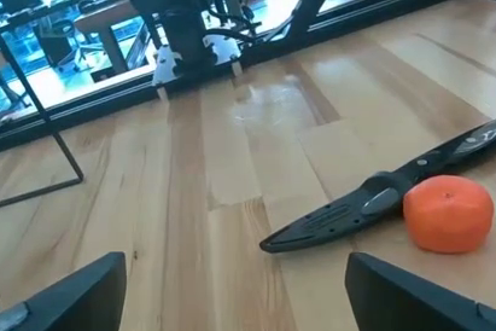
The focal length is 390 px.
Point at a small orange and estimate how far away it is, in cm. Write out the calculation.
Position in the image: (447, 214)
Edges: (447, 175), (447, 253)
Size in the image = 253 − 175 = 78 px
Real size ≈ 4.1 cm
Depth = focal length × real size ÷ size in the image = 390 × 4.1 ÷ 78 = 20.5 cm
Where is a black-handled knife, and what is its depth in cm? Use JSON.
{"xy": [398, 198], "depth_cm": 23.2}
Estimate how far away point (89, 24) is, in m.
1.623
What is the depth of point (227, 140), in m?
0.387
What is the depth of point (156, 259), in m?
0.281
